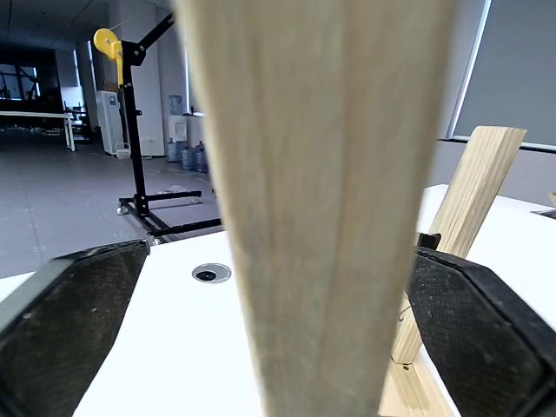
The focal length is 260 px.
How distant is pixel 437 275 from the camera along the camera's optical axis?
74 millimetres

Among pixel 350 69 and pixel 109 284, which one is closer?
pixel 350 69

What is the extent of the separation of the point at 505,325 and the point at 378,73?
0.06 m

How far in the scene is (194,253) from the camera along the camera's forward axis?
45.9 centimetres

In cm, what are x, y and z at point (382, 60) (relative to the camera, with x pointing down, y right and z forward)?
(-2.8, 1.7, 4.4)

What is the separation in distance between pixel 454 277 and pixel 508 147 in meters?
0.18

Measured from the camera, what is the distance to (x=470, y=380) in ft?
0.20

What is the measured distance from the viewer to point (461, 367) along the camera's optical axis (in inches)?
2.49

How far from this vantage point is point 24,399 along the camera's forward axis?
0.151ft

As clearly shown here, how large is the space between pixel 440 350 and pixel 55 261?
0.338ft

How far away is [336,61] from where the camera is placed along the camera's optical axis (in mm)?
44

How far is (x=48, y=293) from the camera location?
55 mm

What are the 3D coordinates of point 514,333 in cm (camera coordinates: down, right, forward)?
(2.1, 4.6, 5.2)

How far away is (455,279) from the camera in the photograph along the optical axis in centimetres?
6.7

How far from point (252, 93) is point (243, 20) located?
1.0 centimetres

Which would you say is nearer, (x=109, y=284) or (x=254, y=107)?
(x=254, y=107)

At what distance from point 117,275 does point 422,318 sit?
92 millimetres

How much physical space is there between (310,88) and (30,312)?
6.6 centimetres

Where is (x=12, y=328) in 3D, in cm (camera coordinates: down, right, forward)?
(1.8, -4.8, 4.7)

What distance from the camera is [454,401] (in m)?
0.07

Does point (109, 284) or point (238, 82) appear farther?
point (109, 284)
